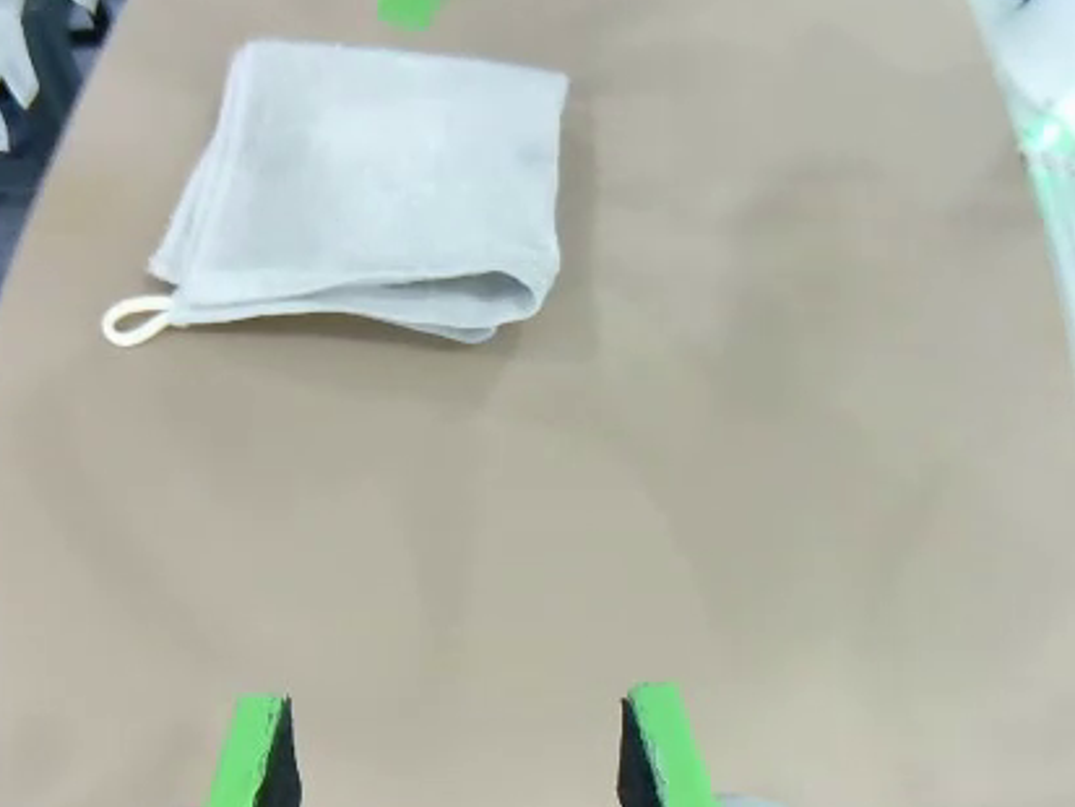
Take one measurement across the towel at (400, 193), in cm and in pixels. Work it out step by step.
True size: about 19.6 cm
Opposite edges: (183, 193), (555, 193)
Apparent size = 555 - 183 = 372 px
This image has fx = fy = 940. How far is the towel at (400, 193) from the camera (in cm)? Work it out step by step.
Depth = focal length * true size / apparent size = 940 * 19.6 / 372 = 49.5 cm
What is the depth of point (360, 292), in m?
0.45
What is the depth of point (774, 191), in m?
0.50
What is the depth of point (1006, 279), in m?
0.49
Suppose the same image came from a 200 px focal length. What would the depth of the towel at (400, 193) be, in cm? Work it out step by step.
Depth = focal length * true size / apparent size = 200 * 19.6 / 372 = 10.5 cm
